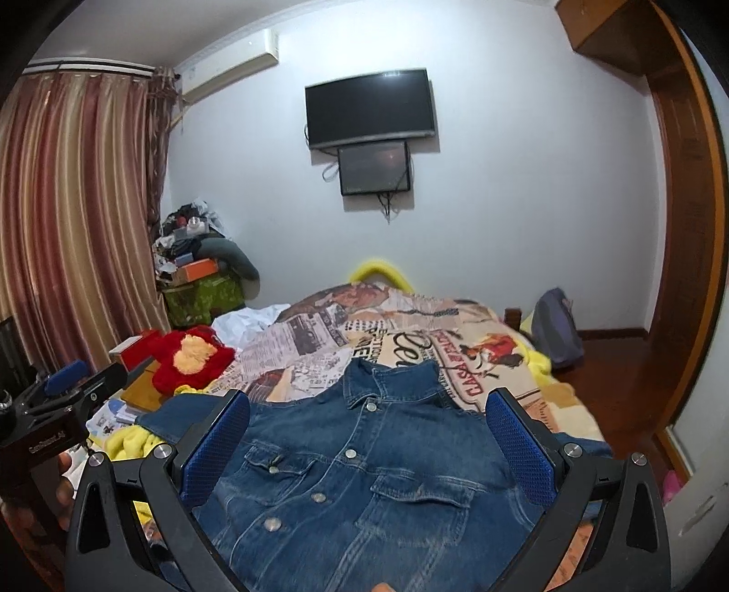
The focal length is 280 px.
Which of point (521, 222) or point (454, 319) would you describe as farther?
point (521, 222)

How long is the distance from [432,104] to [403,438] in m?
1.658

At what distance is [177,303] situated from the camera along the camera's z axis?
5.215 ft

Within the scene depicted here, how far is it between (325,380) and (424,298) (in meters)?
0.544

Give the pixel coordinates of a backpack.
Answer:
[556, 328]

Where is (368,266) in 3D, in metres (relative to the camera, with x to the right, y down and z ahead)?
(0.007, -0.255, 1.725)

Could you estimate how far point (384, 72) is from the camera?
120.4 cm

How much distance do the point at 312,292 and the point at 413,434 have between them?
1578 mm

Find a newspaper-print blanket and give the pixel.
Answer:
(410,346)

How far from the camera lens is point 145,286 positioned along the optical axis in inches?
58.63

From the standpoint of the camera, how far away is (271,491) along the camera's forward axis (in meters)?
0.326

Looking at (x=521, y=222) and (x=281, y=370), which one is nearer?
(x=281, y=370)

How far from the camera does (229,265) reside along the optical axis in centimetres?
175.5

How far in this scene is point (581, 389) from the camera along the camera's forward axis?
114.4cm

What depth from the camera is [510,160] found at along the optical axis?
1.308 metres

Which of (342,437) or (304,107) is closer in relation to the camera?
(342,437)

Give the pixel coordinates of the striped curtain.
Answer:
(69, 219)

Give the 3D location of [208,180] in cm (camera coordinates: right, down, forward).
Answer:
(-122.2, -97.7, 173.8)

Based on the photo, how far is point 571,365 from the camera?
1.337 m

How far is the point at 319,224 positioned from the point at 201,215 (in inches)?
36.19
